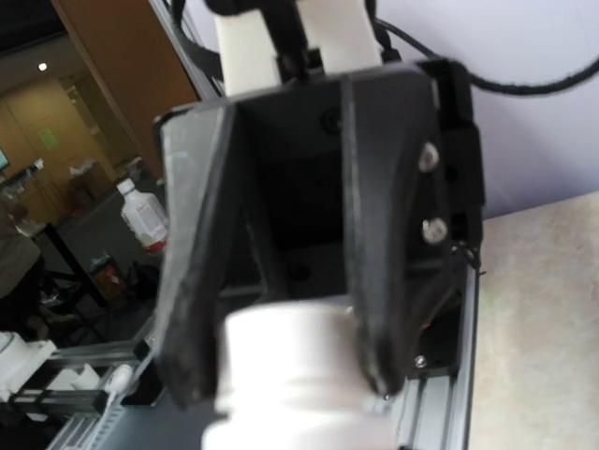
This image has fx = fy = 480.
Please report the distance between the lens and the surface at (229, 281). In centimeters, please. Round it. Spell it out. Fourteen centimetres
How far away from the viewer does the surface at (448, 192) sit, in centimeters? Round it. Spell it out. Fourteen centimetres
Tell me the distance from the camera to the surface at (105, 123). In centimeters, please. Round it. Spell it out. Four hundred thirty-eight centimetres
